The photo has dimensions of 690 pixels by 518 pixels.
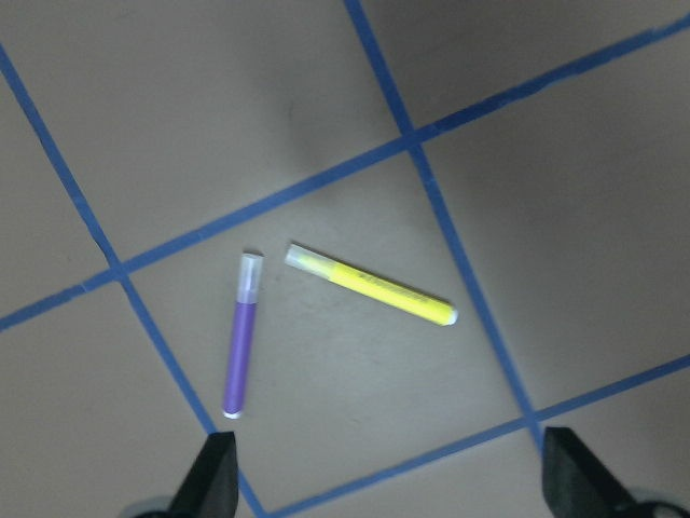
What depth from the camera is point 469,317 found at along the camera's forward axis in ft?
1.20

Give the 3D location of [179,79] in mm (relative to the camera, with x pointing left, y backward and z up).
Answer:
(114, -335, 120)

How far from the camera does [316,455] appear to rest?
39.7 centimetres

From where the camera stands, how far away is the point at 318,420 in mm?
390

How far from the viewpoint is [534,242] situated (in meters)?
0.35

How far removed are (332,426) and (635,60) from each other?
33.4 centimetres

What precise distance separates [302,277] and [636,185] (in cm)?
24.1

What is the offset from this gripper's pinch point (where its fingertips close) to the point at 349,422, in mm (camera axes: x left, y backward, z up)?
(12, -229, -70)

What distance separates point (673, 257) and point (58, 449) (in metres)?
0.49

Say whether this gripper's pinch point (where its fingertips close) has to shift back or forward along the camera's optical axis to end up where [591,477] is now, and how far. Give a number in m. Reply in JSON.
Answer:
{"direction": "back", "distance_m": 0.044}

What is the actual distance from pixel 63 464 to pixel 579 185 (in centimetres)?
45.4

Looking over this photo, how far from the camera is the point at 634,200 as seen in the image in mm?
343

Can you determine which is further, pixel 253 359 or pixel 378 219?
pixel 253 359

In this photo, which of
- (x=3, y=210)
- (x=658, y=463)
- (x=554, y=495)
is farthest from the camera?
(x=658, y=463)

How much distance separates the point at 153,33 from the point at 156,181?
0.10 metres

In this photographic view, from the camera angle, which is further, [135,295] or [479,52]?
[135,295]

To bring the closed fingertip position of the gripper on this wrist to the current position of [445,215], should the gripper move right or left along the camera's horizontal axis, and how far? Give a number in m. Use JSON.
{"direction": "right", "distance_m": 0.055}

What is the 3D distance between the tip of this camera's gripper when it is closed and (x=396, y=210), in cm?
21.2

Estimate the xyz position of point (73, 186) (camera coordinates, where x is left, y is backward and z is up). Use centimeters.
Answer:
(19.5, -35.3, 5.1)

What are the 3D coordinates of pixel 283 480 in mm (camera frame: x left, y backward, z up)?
(54, -403, -180)

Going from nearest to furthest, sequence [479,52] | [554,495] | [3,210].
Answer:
[554,495] < [479,52] < [3,210]

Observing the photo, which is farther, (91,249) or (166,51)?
(91,249)

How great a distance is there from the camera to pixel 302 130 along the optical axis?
340mm

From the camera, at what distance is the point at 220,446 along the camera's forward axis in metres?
0.14

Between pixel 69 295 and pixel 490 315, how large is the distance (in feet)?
1.02

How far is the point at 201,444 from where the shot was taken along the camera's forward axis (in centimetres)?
39.8

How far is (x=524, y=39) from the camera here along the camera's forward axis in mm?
322
